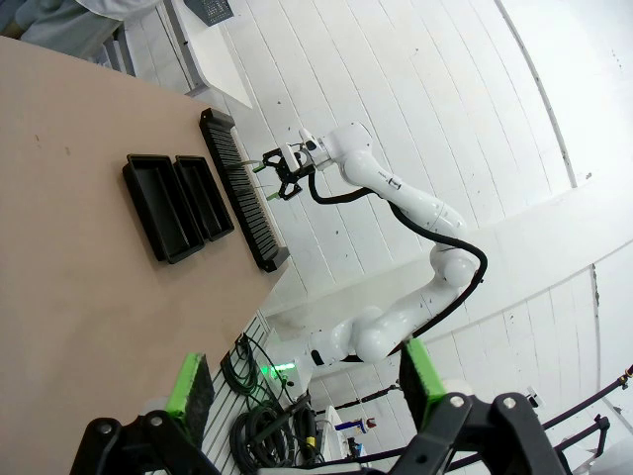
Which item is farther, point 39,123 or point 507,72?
point 507,72

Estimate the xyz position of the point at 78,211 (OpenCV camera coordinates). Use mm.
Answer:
(-310, -40, 398)

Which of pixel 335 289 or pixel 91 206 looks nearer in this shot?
pixel 91 206

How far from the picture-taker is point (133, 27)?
2.09 meters

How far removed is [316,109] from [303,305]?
1.22 m

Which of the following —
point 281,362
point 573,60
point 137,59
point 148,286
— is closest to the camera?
point 148,286

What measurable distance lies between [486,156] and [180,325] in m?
2.07

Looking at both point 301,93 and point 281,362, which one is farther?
point 301,93

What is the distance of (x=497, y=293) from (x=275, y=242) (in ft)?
5.42

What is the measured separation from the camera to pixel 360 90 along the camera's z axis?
6.655ft

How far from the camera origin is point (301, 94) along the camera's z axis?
207.4 centimetres

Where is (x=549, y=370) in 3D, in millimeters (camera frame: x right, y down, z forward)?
(1787, 981, 2187)

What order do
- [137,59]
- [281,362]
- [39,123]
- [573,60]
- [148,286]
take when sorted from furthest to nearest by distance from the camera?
[137,59], [573,60], [281,362], [148,286], [39,123]

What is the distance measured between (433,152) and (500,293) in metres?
0.99

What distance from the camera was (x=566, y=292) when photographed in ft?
6.77

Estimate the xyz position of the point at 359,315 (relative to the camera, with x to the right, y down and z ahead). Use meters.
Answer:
(0.138, 0.226, 1.081)

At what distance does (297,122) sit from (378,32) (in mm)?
780

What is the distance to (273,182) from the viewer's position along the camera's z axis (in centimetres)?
217.6

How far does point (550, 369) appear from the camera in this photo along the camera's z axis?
2.18m

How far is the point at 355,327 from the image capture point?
3.448 feet

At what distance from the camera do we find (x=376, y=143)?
2082 mm

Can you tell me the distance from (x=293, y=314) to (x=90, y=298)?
1.93 m

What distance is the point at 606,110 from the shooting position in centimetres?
180.2
